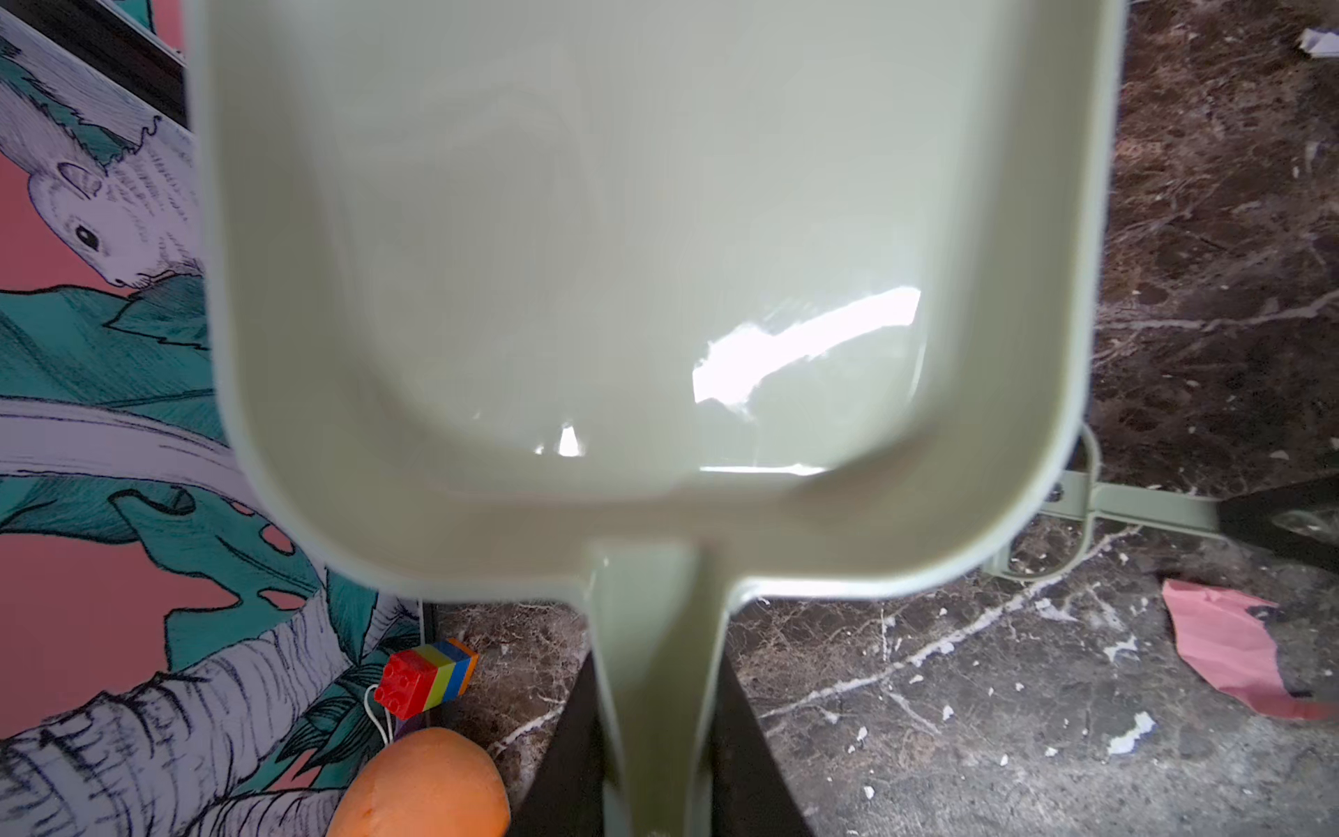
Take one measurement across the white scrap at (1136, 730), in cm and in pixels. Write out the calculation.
Real size: about 3.1 cm
Opposite edges: (1111, 755), (1150, 717)
Size in pixels = sqrt((1150 - 1111)^2 + (755 - 717)^2) = 54 px
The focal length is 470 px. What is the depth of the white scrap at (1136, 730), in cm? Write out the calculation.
Depth = focal length * real size / size in pixels = 470 * 3.1 / 54 = 27.0 cm
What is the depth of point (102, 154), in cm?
34.5
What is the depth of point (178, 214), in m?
0.383
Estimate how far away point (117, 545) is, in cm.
28.9
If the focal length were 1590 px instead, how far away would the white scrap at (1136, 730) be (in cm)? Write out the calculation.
Depth = focal length * real size / size in pixels = 1590 * 3.1 / 54 = 91.3 cm
